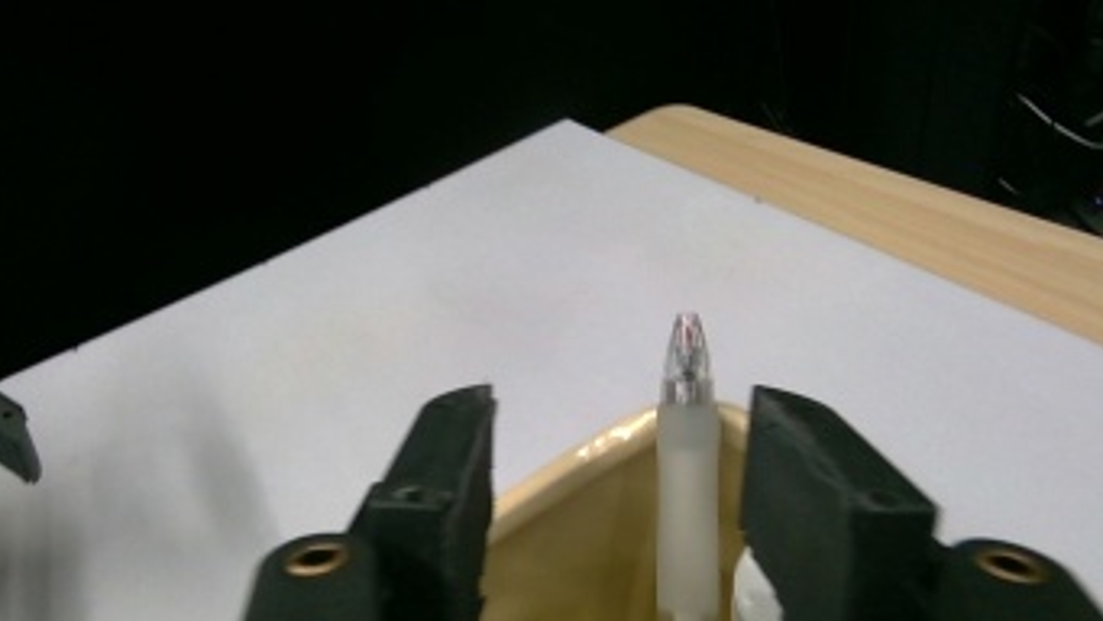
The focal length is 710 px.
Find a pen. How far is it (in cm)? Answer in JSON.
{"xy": [684, 418], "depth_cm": 12.3}
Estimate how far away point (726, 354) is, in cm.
30.8
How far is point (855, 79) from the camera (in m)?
1.329
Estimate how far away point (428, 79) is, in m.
0.680
